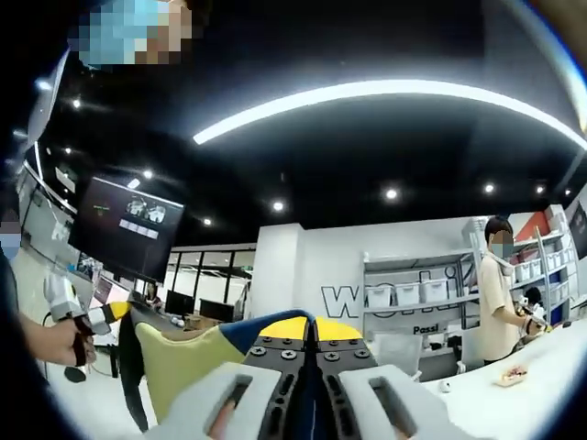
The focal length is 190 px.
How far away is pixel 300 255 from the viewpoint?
9.883 ft

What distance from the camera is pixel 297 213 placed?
10.854 feet

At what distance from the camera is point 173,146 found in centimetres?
211.0

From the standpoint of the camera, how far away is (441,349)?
4.476 ft

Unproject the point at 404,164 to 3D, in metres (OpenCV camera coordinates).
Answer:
(1.404, -0.919, 2.340)

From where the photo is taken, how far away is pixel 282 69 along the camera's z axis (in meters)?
1.351

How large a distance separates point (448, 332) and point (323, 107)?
295.8cm

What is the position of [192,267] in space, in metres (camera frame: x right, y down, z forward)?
(-2.910, 0.961, 4.350)

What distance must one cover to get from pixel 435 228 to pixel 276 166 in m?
2.638

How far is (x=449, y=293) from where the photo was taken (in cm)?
208.4

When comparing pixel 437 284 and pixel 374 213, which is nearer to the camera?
pixel 437 284

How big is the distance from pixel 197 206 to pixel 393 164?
352.3cm

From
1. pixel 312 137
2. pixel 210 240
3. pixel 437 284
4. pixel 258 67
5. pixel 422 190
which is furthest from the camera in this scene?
pixel 210 240

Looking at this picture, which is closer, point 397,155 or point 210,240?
point 397,155

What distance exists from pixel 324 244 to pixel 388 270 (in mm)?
1096

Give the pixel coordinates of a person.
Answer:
[499, 294]

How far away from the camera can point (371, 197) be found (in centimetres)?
294.7

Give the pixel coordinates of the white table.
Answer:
(542, 366)

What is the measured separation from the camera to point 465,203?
2625 mm
